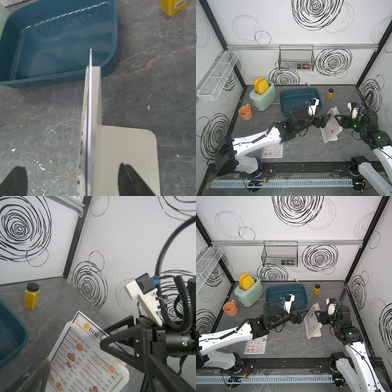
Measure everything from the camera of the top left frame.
I want to know how far the surface at x=183, y=151 is from the camera. 29.4 centimeters
Depth comparison between the surface at x=120, y=45 and the menu holder near x=127, y=149: which is farther? The surface at x=120, y=45
What's the camera depth reading for the surface at x=174, y=100? 32.3 centimeters
